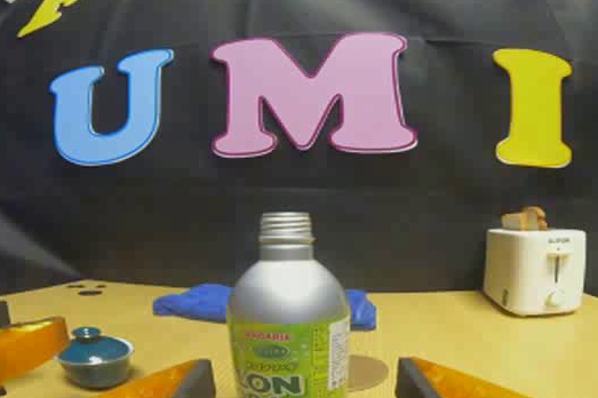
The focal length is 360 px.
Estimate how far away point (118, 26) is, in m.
0.597
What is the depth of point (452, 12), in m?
0.545
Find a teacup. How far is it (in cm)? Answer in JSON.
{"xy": [95, 359], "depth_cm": 27.2}
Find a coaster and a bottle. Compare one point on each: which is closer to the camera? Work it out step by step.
Coaster: at (368, 372), depth ≈ 34.7 cm
Bottle: at (288, 349), depth ≈ 16.6 cm
Compare the depths: 16.6 < 34.7
Closer: bottle
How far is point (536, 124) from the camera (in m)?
0.551
